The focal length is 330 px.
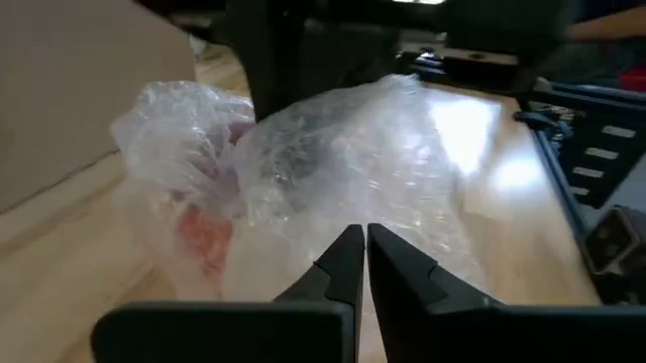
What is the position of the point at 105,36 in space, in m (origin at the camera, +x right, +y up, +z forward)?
(-0.199, 0.134, 0.292)

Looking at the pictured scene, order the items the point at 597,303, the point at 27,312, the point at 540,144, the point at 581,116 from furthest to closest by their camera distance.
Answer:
the point at 581,116 → the point at 540,144 → the point at 597,303 → the point at 27,312

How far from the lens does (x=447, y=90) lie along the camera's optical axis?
0.620 m

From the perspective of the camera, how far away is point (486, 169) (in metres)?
0.380

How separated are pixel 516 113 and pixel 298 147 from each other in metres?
0.506

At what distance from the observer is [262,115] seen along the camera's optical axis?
0.153 meters

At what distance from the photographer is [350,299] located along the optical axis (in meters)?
0.061

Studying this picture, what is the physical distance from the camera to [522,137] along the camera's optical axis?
0.463m

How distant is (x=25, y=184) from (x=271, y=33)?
0.889ft

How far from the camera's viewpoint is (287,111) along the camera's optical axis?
0.146 meters

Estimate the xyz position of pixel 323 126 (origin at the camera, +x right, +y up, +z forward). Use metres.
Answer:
(-0.001, 0.025, 0.142)

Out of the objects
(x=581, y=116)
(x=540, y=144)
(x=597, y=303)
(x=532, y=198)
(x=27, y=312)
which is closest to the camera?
(x=27, y=312)

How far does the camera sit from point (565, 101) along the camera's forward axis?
566 mm

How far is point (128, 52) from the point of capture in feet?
1.056

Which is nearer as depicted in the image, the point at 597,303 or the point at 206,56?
the point at 597,303

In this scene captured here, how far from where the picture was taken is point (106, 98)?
313mm

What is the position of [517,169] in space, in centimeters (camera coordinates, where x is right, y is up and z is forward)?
(22.7, 1.8, 38.6)

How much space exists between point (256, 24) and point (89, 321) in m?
0.193

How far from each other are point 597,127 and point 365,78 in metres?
0.620

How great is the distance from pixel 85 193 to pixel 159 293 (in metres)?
0.145

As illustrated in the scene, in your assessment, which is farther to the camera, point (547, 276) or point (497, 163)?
point (497, 163)

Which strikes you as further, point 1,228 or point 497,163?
point 497,163

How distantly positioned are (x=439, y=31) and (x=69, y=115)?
12.25 inches
